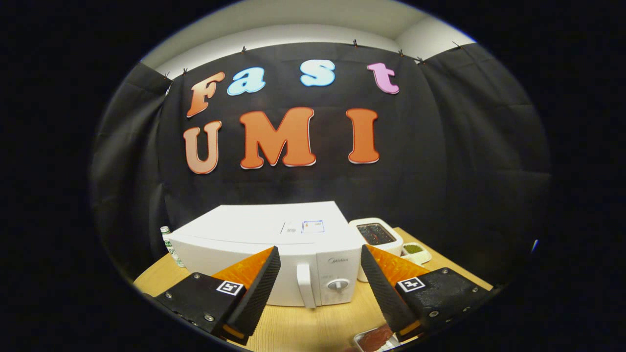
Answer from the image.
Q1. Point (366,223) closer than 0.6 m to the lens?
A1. Yes

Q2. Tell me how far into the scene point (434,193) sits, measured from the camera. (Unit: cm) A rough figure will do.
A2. About 73 cm

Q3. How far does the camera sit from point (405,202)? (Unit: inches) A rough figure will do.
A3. About 29 in

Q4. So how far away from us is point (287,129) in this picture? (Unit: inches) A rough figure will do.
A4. About 27 in

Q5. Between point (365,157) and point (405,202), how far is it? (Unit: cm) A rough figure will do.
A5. About 35 cm

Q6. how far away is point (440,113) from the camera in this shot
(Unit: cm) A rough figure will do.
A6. About 69 cm

